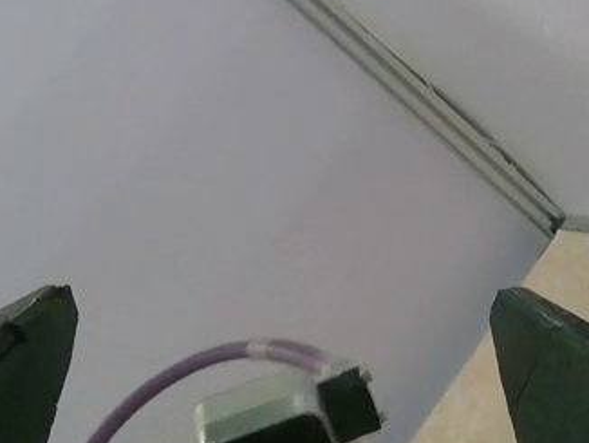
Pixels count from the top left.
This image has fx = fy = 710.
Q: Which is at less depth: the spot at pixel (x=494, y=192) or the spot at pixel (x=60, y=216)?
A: spot at pixel (x=60, y=216)
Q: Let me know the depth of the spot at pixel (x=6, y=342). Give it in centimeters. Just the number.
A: 11.7
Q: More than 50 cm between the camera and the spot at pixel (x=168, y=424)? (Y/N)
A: Y
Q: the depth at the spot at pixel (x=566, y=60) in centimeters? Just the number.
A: 64.2
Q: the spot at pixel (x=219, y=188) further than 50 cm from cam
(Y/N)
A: Y
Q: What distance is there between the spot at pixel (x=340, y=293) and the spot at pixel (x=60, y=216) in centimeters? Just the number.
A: 34.3
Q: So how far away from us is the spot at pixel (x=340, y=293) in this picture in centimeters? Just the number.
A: 87.8
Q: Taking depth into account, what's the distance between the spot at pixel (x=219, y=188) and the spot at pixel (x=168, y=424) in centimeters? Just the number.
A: 28.2
